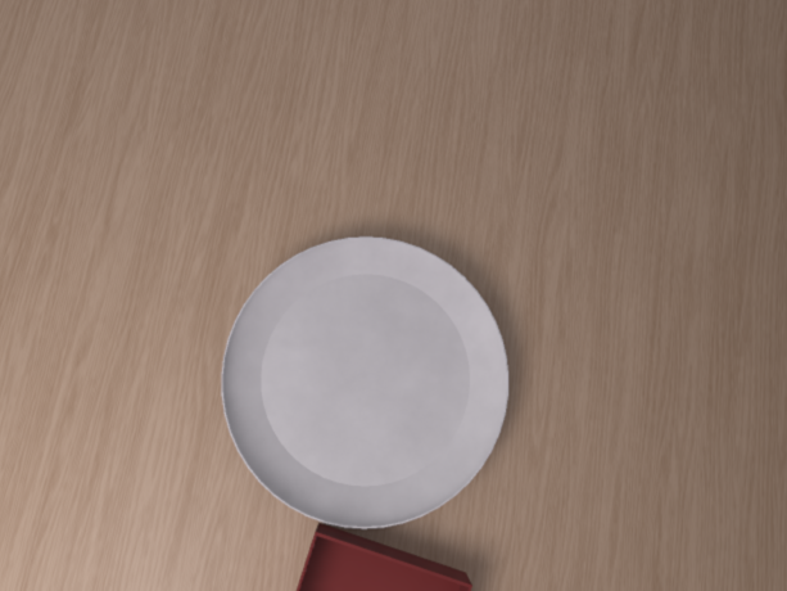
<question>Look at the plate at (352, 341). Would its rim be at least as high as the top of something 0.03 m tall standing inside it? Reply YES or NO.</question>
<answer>NO</answer>
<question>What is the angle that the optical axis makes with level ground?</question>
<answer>81°</answer>
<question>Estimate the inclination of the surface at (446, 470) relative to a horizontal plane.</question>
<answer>29°</answer>
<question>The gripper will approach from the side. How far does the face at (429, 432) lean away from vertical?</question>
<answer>90°</answer>
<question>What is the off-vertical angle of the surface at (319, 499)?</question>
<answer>59°</answer>
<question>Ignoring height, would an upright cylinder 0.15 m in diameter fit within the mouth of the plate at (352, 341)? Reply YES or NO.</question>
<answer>YES</answer>
